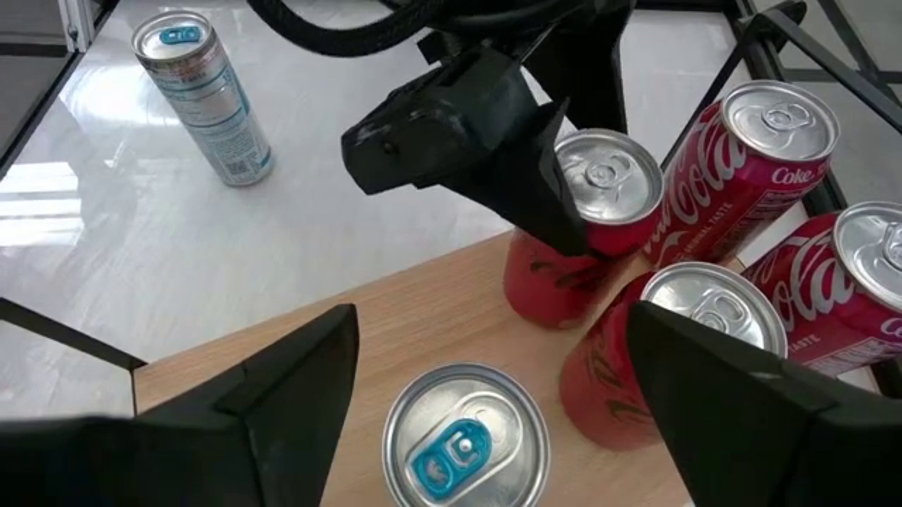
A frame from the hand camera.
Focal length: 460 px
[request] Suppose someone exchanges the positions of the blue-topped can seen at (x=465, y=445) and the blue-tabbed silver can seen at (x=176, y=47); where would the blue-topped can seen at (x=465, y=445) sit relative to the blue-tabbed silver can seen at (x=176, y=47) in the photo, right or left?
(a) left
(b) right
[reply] (a)
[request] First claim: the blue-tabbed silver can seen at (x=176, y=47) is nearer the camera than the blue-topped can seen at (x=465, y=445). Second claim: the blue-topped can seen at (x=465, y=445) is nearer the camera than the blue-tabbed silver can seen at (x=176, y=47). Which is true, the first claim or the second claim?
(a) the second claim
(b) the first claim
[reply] (a)
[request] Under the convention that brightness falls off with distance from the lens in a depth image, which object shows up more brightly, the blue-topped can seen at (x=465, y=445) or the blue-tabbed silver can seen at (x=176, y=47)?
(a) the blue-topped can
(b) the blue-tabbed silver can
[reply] (a)
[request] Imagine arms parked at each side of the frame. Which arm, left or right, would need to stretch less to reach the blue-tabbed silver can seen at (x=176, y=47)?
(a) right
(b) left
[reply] (b)
